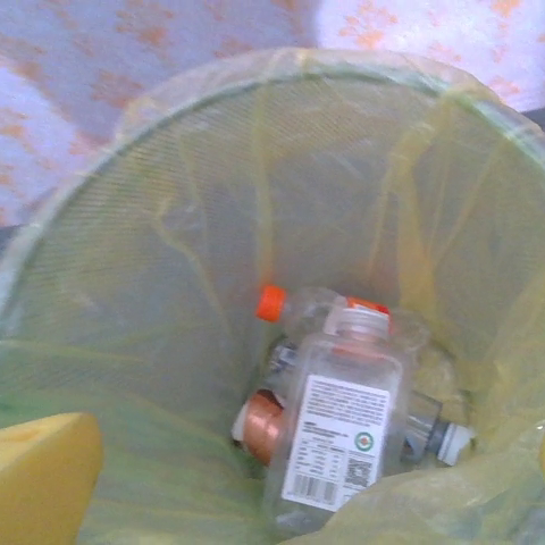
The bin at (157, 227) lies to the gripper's left.
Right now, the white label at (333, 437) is 8.6 in from the gripper tips.
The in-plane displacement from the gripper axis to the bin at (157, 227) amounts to 3.8 in left and 0.8 in down.
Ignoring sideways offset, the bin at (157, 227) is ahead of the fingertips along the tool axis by 7.0 in.
